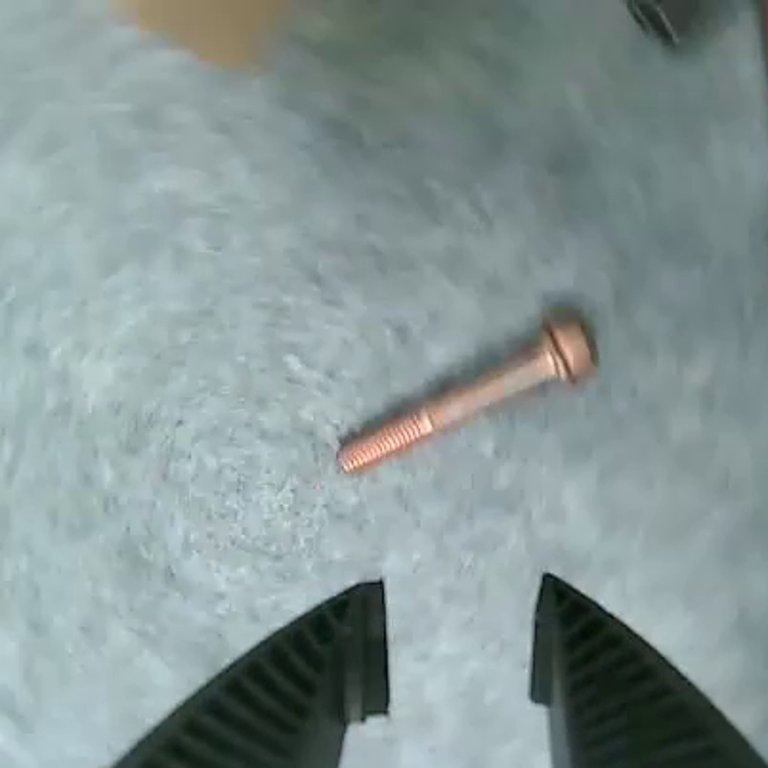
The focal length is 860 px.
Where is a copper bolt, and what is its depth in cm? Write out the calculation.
Location: (560, 354)
Opposite edges: (346, 442), (589, 341)
Size in pixels = sqrt((589 - 346)**2 + (442 - 341)**2) = 263 px
Actual size ~ 7.2 cm
Distance = focal length * actual size / size in pixels = 860 * 7.2 / 263 = 23.5 cm
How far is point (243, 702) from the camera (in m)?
0.103
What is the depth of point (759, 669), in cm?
23.9
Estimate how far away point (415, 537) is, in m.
0.245
